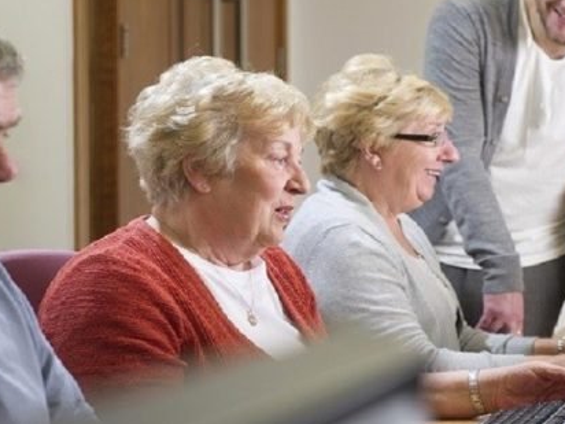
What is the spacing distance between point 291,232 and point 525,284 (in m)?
1.06

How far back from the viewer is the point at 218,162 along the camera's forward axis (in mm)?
2326

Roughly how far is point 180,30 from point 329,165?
1.86 metres

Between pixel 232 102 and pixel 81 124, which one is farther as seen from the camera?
pixel 81 124

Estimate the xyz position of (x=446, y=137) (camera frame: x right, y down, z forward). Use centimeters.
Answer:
(32, -14, 310)

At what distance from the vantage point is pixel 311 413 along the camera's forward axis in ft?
1.65

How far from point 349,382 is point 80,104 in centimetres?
360

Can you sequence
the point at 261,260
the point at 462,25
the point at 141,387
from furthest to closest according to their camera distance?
the point at 462,25 → the point at 261,260 → the point at 141,387

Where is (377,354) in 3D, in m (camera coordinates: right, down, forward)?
(0.03, 0.05, 0.56)

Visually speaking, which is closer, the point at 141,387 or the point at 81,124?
the point at 141,387

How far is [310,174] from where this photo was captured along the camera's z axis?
587 cm

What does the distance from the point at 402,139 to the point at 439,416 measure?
0.61 meters

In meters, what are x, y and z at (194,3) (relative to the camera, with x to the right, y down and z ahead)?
(-0.26, -0.62, 4.77)

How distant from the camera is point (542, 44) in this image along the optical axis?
11.8 feet

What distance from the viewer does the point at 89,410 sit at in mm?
1911

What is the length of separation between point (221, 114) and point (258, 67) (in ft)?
10.2

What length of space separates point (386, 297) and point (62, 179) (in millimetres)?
1526

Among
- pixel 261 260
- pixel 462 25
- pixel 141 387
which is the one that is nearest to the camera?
pixel 141 387

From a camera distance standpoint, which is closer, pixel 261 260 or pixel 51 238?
pixel 261 260

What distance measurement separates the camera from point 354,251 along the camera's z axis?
2708mm

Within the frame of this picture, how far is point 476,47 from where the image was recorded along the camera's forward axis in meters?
3.51

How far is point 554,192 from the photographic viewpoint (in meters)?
3.75

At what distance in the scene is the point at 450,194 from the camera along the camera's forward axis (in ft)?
11.3
